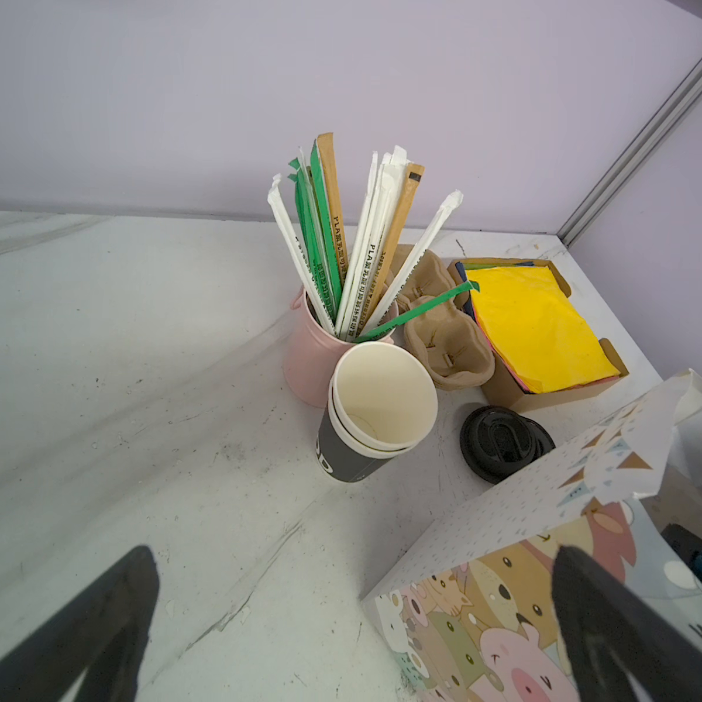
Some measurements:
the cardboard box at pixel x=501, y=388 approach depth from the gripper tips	350mm
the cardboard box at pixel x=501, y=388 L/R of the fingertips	right
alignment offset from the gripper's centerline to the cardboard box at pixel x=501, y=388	173mm right, 176mm down
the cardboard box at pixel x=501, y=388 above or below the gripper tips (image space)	above
